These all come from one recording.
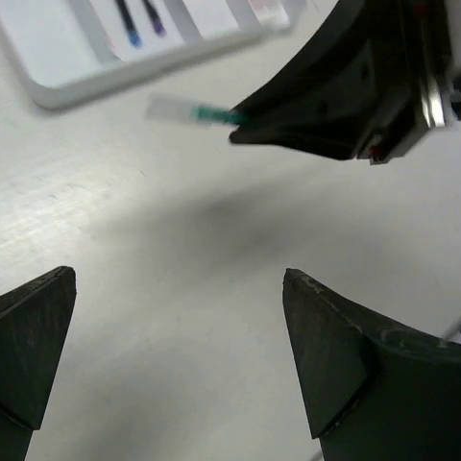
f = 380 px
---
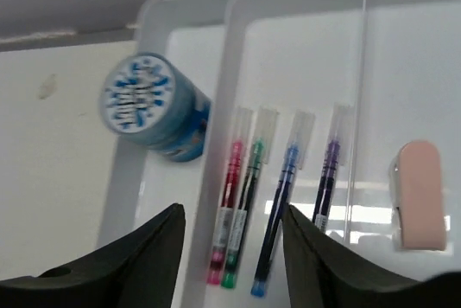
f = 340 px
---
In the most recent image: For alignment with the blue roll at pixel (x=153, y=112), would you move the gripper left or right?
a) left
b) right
a
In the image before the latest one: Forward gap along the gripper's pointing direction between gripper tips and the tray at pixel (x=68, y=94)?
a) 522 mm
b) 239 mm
b
